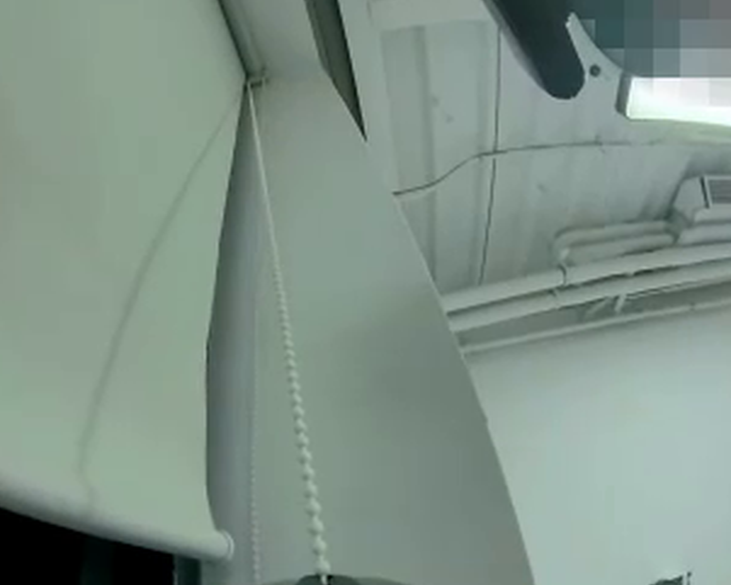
Camera distance of point column 620, row 205? (Unit: cm) That's 201 cm.
Camera distance of point column 520, row 214? (Unit: cm) That's 200 cm.
Camera distance of point column 649, row 540? (Unit: cm) That's 135 cm.
Camera distance of point column 445, row 302? (Unit: cm) That's 186 cm.
Camera distance of point column 397, row 564? (Unit: cm) That's 19 cm.
Camera distance of point column 343, row 440? (Unit: cm) That's 26 cm.
Say the depth of point column 239, row 542. (Unit: cm) 21 cm or so.
Compute the norm of the vector from point column 620, row 205 to point column 520, row 214. (Unit: cm) The distance is about 64 cm.
